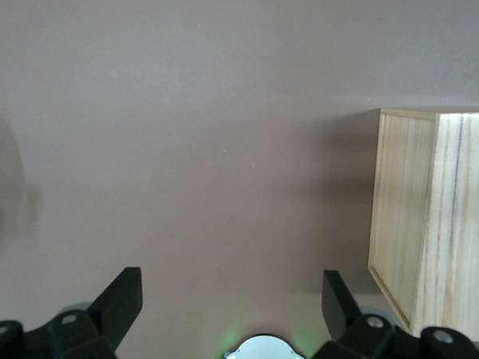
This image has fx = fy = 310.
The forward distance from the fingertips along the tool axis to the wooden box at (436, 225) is 26 cm.
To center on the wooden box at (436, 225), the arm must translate right.
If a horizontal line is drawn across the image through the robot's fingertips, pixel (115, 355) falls below it.
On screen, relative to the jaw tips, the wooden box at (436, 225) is higher.
